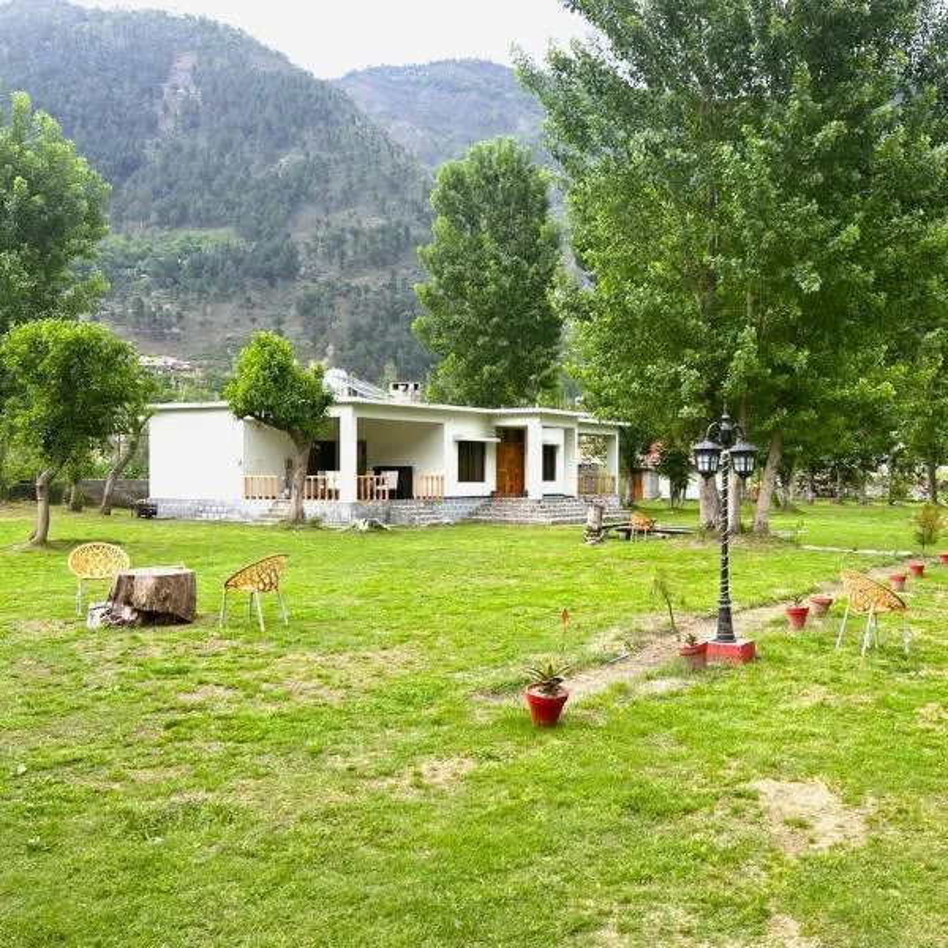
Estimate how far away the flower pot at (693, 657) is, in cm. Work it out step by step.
Opposite edges: (678, 656), (707, 656)
Real span: about 23.1 cm
Span in the image = 707 - 678 = 29 px
Focal length: about 910 px
Depth = focal length * real span / span in the image = 910 * 23.1 / 29 = 724.9 cm
